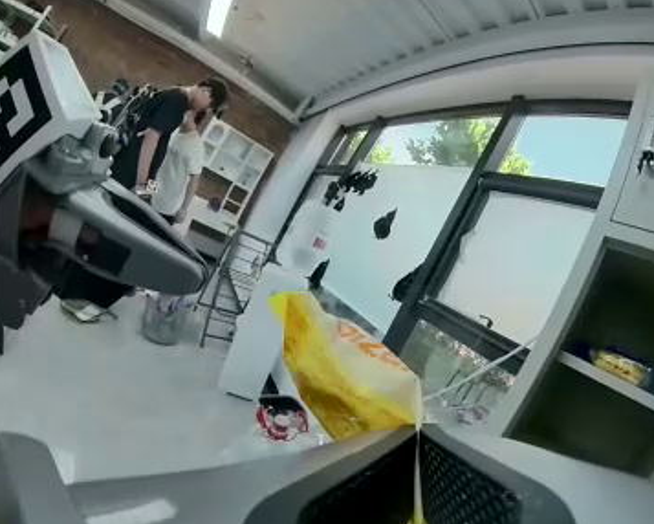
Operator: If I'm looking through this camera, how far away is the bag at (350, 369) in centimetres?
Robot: It's 12.1 cm away.
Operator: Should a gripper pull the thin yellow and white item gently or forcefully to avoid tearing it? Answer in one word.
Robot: Gently
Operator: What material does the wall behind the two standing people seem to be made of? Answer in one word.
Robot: Brick
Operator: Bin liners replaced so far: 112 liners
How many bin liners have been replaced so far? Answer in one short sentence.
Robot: So far, 112 liners have been replaced.
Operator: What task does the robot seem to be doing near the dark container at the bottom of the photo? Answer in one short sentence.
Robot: It seems to be handling a plastic bag at a bin or basket.
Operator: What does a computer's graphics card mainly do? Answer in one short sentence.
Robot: It renders the images shown on the screen.
